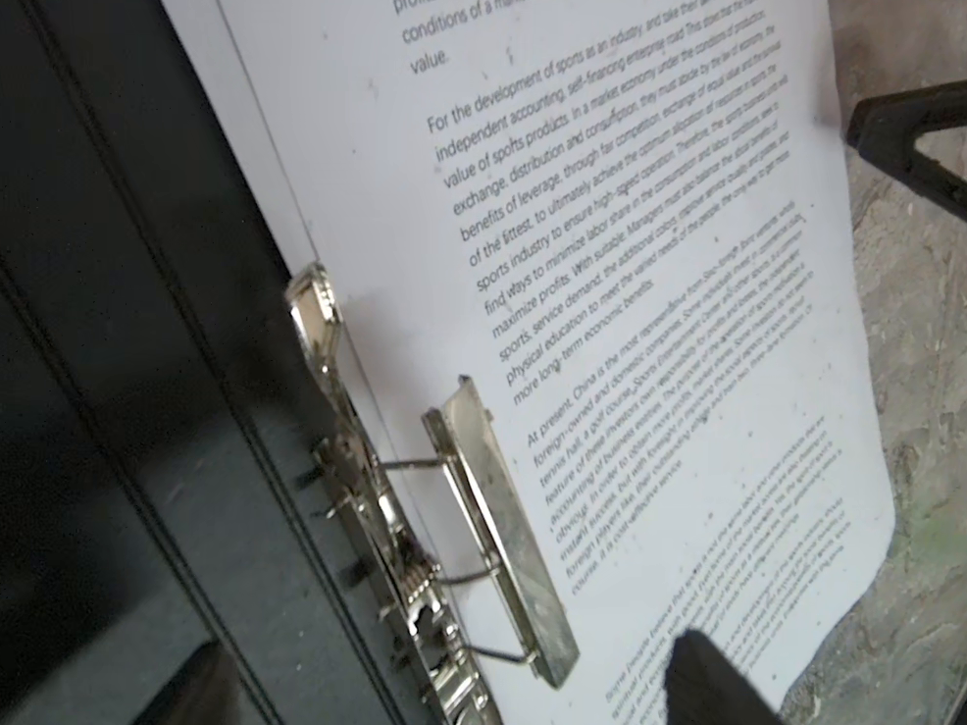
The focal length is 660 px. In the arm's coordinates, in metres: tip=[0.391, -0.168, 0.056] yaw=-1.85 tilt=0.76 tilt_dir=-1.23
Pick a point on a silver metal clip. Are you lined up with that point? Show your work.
Silver metal clip: pixel (407, 578)
Where the gripper would land if it went straight down: (314, 570)
Error right in the picture: about 0.018 m
Error up in the picture: about -0.004 m
Picture right, in the arm's axes = (cos(yaw), sin(yaw)) = (cos(-1.85), sin(-1.85)) = (-0.276, -0.961)
Picture up, in the arm's axes = (-sin(yaw), cos(yaw)) = (0.961, -0.276)
Move = error right * picture right + error up * picture up = 0.018 * (-0.276, -0.961) + (-0.004) * (0.961, -0.276) = (-0.009, -0.016) m
Target = tip + move = (0.391, -0.168) + (-0.009, -0.016) = (0.382, -0.184) m
Distance to move = sqrt((-0.009)^2 + (-0.016)^2) = 0.018 m
Lined up (within 0.02 m)? 0.018 < 0.02, so yes
